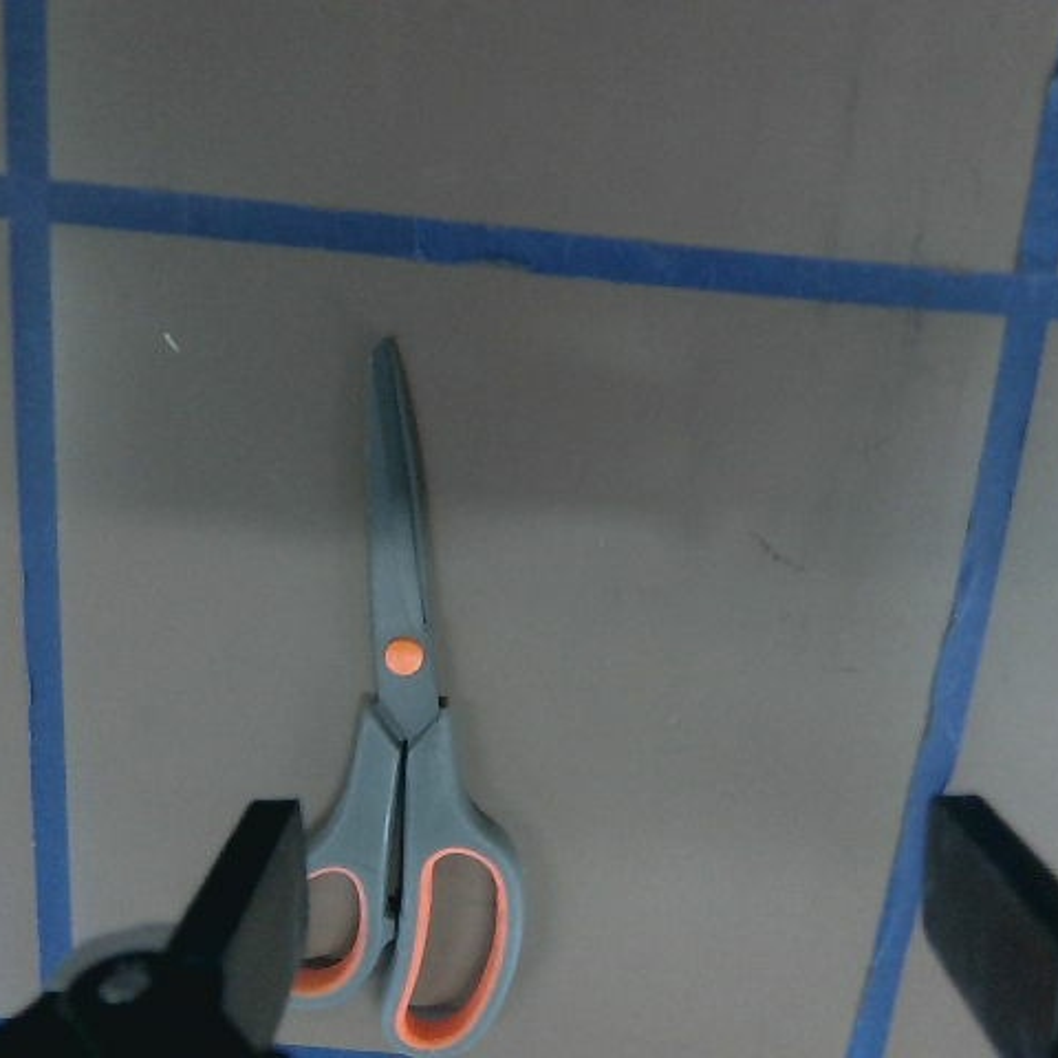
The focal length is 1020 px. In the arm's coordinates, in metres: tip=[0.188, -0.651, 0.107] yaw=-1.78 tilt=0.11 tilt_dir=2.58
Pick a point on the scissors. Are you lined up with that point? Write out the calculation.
Scissors: pixel (402, 816)
Spot straight below the gripper: (591, 661)
Gap right in the image ≈ -0.052 m
Gap up in the image ≈ -0.045 m
Image right, in the arm's axes = (cos(yaw), sin(yaw)) = (cos(-1.78), sin(-1.78)) = (-0.208, -0.978)
Image up, in the arm's axes = (-sin(yaw), cos(yaw)) = (0.978, -0.208)
Move = gap right × image right + gap up × image up = -0.052 × (-0.208, -0.978) + (-0.045) × (0.978, -0.208) = (-0.033, 0.060) m
Goal = tip + move = (0.188, -0.651) + (-0.033, 0.060) = (0.155, -0.591) m
Distance to move = √((-0.033)² + 0.060²) = 0.068 m
Lined up (within 0.02 m)? 0.068 ≥ 0.02, so no
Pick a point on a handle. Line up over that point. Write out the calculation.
Handle: pixel (446, 827)
Spot straight below the gripper: (591, 661)
Gap right in the image ≈ -0.038 m
Gap up in the image ≈ -0.045 m
Image right, in the arm's axes = (cos(yaw), sin(yaw)) = (cos(-1.78), sin(-1.78)) = (-0.208, -0.978)
Image up, in the arm's axes = (-sin(yaw), cos(yaw)) = (0.978, -0.208)
Move = gap right × image right + gap up × image up = -0.038 × (-0.208, -0.978) + (-0.045) × (0.978, -0.208) = (-0.036, 0.047) m
Goal = tip + move = (0.188, -0.651) + (-0.036, 0.047) = (0.152, -0.604) m
Distance to move = √((-0.036)² + 0.047²) = 0.059 m
Lined up to begin with (within 0.02 m)? 0.059 ≥ 0.02, so no
